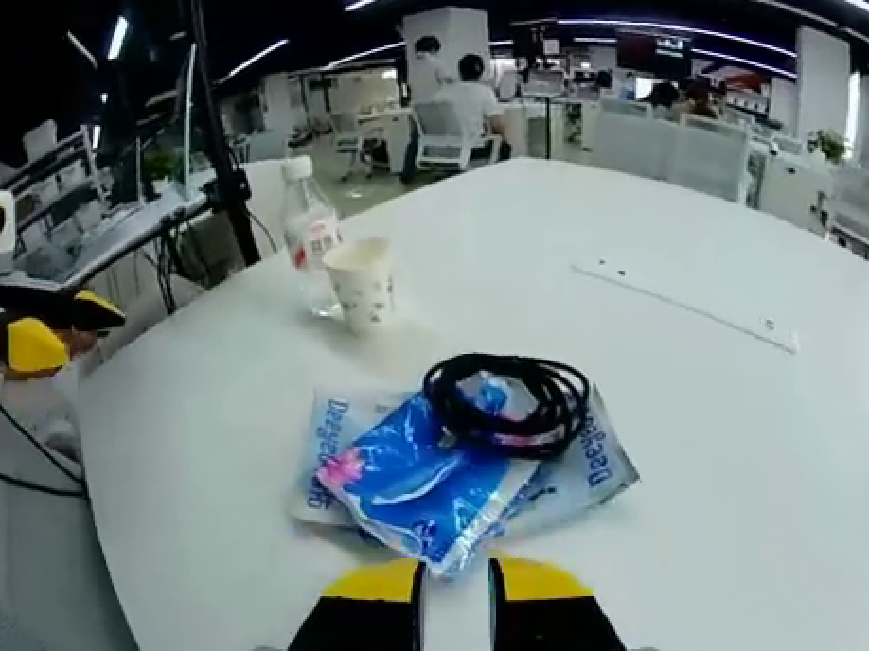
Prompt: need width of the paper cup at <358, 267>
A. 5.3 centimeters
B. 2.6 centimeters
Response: A.

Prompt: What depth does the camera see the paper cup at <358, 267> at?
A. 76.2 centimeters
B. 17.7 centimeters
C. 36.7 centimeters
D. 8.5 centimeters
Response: C.

